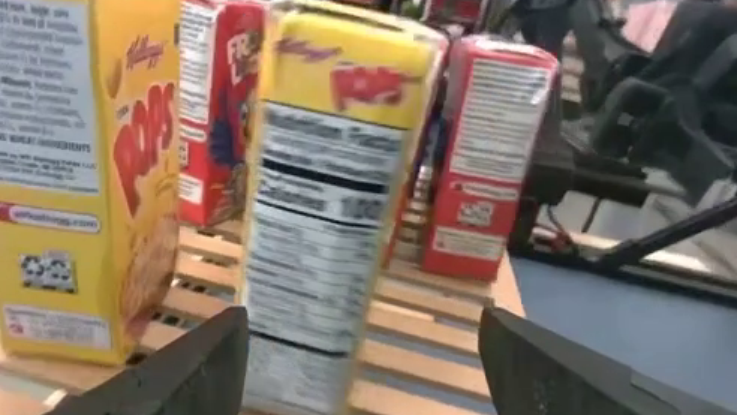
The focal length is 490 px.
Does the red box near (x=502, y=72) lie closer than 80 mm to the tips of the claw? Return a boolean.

false

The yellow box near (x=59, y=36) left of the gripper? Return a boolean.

true

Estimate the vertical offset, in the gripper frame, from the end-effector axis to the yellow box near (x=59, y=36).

63 mm up

